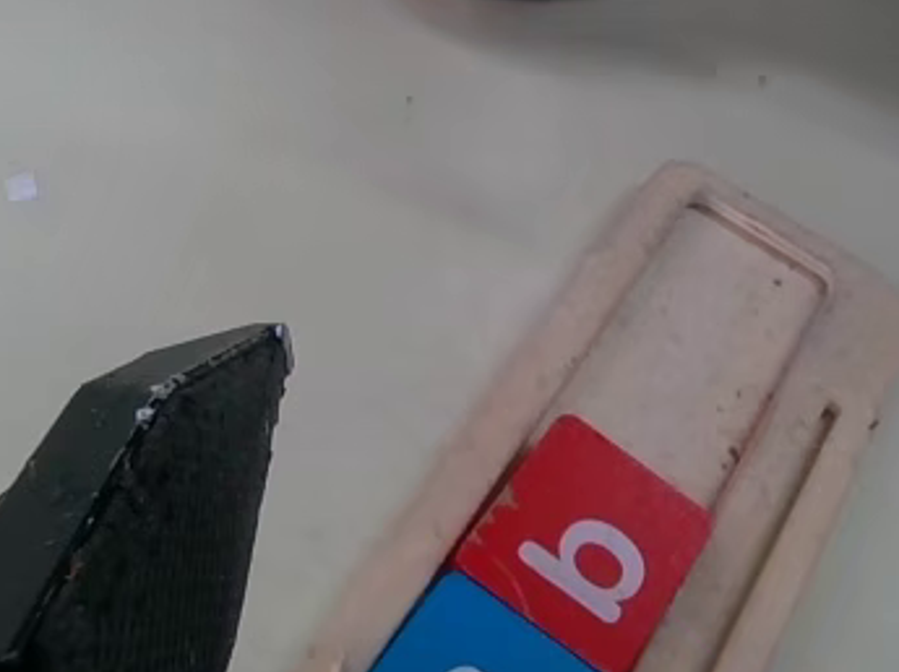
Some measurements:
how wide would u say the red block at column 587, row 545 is ~1.2 in
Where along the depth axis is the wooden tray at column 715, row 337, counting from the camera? ~7.4 in
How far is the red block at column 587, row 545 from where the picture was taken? ~6.2 in
